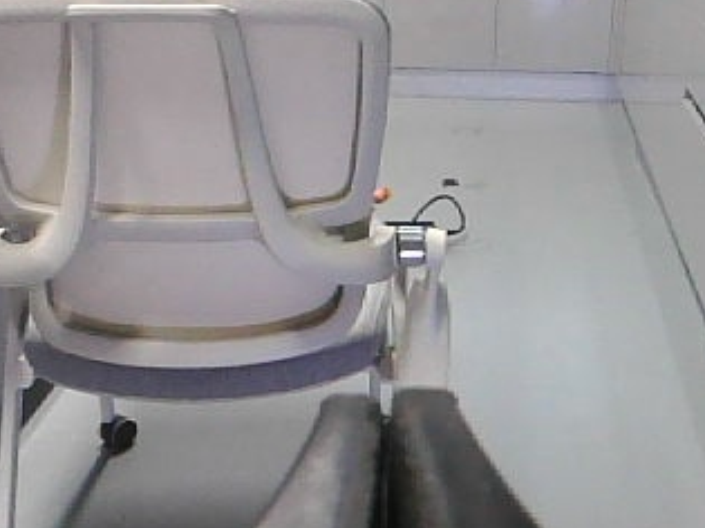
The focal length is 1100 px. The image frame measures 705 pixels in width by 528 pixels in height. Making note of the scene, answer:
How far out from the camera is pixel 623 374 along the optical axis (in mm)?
2004

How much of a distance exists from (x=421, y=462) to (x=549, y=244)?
2492mm

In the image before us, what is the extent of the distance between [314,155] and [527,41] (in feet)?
9.045

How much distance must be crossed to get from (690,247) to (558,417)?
25.53 inches

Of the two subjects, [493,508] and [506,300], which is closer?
[493,508]

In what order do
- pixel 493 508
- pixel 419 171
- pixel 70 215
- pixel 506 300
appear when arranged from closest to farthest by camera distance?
pixel 493 508 < pixel 70 215 < pixel 506 300 < pixel 419 171

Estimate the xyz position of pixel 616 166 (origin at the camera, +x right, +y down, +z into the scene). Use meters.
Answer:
(0.739, -0.272, 3.062)

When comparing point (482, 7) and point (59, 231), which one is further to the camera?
point (482, 7)

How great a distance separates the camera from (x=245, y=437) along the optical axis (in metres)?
1.852

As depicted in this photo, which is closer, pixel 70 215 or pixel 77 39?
pixel 77 39

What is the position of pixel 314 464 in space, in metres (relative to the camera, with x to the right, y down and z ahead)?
(-0.003, 0.018, 0.101)

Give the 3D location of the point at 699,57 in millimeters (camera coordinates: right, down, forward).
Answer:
(682, -407, 2141)

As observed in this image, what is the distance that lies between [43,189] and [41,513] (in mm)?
727

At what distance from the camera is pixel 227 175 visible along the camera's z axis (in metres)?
1.094

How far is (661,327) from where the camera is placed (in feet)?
7.118

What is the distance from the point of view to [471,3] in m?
3.674

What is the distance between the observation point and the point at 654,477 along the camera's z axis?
5.627 ft

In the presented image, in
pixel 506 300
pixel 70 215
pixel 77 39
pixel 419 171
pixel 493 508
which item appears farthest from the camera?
pixel 419 171

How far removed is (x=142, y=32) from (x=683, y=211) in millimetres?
1663

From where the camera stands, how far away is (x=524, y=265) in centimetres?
245.9

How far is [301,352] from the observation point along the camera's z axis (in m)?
1.228

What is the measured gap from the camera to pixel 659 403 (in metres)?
1.911

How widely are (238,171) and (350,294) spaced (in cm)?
23.1
